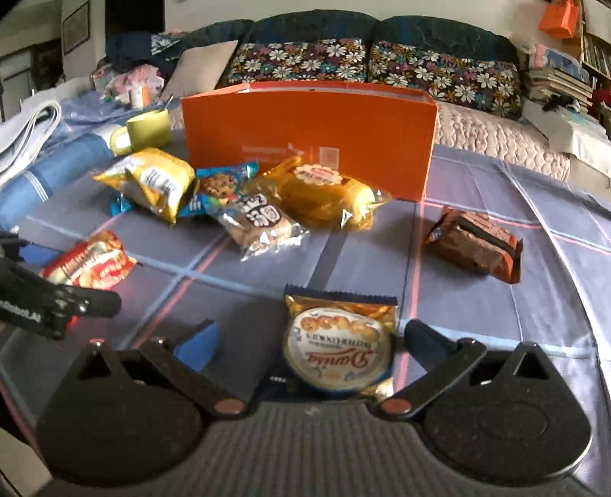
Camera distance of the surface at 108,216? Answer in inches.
10.5 inches
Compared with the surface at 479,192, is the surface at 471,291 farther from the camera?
no
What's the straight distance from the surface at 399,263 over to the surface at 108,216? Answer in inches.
12.3 inches
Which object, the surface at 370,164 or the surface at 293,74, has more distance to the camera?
the surface at 293,74
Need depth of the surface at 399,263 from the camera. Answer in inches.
8.0 inches
